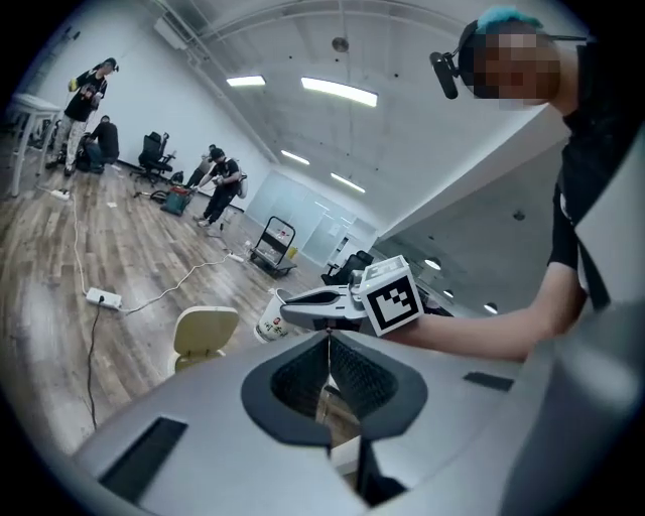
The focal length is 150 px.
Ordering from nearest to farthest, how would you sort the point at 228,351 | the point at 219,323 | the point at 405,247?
the point at 219,323 → the point at 228,351 → the point at 405,247

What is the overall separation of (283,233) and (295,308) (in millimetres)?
2348

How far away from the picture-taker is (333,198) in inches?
224.47

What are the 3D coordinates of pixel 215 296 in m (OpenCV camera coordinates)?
(-1.000, 0.366, 1.172)

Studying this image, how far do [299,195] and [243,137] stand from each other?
119.97 inches

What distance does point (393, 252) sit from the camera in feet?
22.213

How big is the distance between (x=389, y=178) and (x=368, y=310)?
5029mm

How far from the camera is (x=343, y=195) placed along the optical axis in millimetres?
5871

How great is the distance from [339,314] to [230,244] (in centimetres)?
283.8

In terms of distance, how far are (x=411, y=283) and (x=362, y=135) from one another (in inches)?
172.58

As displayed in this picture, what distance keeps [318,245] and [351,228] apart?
4.607ft

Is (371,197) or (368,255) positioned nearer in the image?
(368,255)

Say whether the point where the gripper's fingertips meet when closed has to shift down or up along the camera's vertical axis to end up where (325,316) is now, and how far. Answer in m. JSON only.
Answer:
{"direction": "down", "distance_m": 0.028}

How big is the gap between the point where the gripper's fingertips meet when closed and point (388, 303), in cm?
8.4

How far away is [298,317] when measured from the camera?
208mm

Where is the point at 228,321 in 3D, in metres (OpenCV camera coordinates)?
(-0.292, 0.197, 0.388)

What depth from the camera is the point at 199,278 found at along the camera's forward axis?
3.990 feet

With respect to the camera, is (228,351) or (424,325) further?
(228,351)

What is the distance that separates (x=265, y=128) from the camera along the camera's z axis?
4212 millimetres

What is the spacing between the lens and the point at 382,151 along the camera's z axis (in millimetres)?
3311

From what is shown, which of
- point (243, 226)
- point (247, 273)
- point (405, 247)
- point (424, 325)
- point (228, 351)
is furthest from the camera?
point (405, 247)

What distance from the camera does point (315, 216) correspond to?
5.809m

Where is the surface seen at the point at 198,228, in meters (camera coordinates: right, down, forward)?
(-2.140, -0.470, 2.084)

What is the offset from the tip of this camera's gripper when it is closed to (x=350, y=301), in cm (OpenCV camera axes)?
(2.7, 1.2, 10.2)

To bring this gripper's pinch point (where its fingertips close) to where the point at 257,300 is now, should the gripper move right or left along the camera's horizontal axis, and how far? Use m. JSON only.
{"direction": "left", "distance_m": 0.758}

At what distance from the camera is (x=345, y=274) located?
2676mm

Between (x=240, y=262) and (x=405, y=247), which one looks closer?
(x=240, y=262)
